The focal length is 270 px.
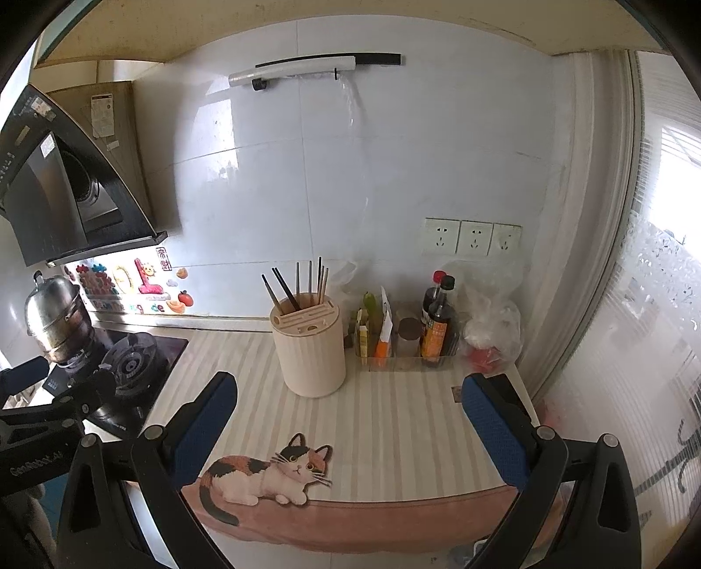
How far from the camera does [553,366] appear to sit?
0.579 m

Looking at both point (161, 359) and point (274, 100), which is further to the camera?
point (161, 359)

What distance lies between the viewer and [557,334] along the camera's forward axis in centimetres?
56.3

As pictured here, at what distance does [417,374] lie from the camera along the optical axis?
0.624 metres

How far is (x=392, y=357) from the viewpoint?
61.2cm

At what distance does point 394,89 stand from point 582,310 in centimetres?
64.5

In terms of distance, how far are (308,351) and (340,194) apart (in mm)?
323

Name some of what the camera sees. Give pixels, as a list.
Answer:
- chopsticks [310, 283]

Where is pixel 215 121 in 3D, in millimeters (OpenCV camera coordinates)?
(-286, -368, 430)

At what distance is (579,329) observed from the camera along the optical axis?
1.624 ft

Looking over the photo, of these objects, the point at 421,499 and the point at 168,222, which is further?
the point at 168,222

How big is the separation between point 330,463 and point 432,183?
0.599 metres

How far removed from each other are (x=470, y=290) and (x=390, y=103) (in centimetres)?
45.1

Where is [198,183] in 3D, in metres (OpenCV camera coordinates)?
(-0.351, -0.257, 0.514)

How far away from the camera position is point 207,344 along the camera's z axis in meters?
0.718

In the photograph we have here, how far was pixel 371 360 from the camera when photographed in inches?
24.52

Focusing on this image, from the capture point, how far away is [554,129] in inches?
15.55
